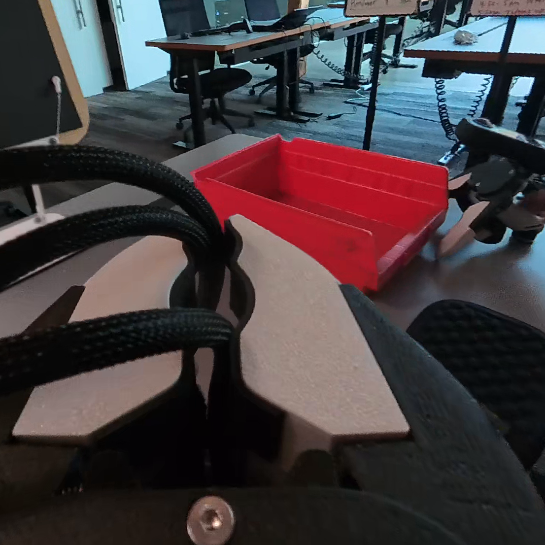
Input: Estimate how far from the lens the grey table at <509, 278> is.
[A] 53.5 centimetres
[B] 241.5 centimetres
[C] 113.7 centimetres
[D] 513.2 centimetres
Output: A
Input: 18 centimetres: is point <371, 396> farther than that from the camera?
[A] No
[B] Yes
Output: A
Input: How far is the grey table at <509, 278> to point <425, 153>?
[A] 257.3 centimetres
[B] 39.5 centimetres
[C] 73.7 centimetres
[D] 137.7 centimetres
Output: A
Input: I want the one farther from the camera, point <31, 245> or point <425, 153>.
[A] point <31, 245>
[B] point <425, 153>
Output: B
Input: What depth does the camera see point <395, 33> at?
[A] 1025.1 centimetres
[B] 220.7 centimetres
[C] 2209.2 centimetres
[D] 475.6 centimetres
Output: D
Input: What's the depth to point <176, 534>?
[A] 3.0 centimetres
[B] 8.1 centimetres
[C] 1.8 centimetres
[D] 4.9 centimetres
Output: D
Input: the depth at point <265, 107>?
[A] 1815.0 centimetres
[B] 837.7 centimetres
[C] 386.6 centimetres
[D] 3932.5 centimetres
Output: C
